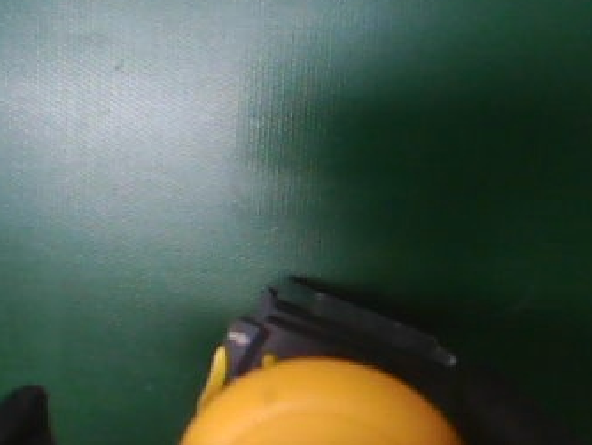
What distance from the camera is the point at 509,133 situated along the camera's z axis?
170mm

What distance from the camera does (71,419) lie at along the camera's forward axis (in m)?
0.181

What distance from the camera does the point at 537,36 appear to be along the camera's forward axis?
168mm

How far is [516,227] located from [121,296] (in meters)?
0.081

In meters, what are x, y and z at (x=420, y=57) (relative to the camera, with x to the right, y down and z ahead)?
(0.024, -0.032, 0.170)

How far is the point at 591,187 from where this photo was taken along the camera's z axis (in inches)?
6.69

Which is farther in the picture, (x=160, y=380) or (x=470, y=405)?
(x=160, y=380)

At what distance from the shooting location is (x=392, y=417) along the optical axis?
103 mm

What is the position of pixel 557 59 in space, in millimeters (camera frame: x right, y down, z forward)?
(50, -31, 168)

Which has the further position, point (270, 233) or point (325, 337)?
point (270, 233)

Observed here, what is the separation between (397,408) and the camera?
4.13 inches

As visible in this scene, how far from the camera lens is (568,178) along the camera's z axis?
0.558 ft

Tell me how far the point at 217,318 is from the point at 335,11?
6.6 centimetres

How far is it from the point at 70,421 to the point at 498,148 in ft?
0.341

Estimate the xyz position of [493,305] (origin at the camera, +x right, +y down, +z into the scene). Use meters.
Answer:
(0.039, 0.016, 0.173)

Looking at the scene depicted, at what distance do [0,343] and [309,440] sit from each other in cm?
10.2

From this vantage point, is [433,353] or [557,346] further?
[557,346]

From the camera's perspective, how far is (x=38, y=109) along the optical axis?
0.178 metres

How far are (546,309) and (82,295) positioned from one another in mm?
94

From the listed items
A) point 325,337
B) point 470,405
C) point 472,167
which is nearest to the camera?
point 470,405

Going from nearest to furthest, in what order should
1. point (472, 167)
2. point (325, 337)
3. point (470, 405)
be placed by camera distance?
1. point (470, 405)
2. point (325, 337)
3. point (472, 167)

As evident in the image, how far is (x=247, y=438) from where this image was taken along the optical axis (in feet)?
0.338
